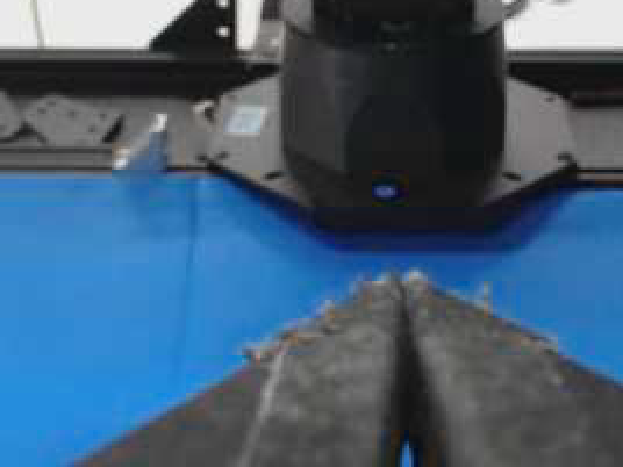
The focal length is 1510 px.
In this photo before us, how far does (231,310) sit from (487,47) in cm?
19.4

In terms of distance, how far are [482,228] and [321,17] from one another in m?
0.136

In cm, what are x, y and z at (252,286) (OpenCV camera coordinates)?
(-2.9, 2.6, 73.0)

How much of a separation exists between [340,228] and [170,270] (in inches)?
3.57

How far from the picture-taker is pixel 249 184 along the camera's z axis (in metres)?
0.802

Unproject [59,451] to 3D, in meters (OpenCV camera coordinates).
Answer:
(-0.103, 0.090, 0.621)

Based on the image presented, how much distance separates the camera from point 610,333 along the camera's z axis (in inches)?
27.22

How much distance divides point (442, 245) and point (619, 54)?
9.51 inches

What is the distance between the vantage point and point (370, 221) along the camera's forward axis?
2.524 ft

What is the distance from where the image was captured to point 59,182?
2.688 ft

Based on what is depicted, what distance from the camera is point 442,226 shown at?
0.774 m

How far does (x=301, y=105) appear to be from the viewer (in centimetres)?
80.2

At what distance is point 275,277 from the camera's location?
0.736 meters

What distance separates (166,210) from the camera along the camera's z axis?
79.4cm

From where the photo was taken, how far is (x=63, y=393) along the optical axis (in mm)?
656

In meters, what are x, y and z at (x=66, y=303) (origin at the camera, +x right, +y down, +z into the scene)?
(-0.116, 0.033, 0.719)
